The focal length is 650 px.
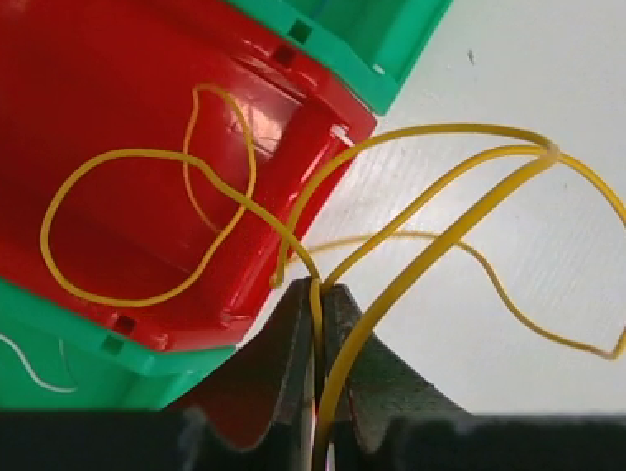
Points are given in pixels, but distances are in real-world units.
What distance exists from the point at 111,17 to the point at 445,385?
9.93 inches

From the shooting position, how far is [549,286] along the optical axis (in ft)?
1.17

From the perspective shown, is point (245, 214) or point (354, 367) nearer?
point (354, 367)

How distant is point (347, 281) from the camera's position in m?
0.33

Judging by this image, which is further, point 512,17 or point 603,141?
point 603,141

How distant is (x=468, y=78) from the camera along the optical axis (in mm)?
317

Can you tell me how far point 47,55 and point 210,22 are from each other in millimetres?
100

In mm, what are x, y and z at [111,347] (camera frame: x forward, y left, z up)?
(235, 72, -40)

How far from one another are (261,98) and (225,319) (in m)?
0.10

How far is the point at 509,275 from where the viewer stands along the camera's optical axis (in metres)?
0.35

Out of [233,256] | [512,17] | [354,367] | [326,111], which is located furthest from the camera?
[512,17]

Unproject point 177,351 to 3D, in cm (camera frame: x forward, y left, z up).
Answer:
(24.7, 5.1, -4.4)

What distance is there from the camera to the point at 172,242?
30.3 cm

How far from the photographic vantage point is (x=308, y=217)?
0.28 metres

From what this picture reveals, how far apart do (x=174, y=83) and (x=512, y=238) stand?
19.1 cm

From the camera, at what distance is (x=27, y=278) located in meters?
0.22

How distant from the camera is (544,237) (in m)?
0.35

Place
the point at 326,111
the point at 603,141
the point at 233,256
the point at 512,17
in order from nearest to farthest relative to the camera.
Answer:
the point at 326,111
the point at 233,256
the point at 512,17
the point at 603,141

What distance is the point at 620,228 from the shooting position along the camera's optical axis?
357mm

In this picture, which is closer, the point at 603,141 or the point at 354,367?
the point at 354,367

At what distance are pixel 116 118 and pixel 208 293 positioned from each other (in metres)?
0.09

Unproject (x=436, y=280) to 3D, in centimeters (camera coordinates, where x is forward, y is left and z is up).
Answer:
(34.2, -6.6, -2.3)

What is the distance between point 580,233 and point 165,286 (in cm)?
22.4
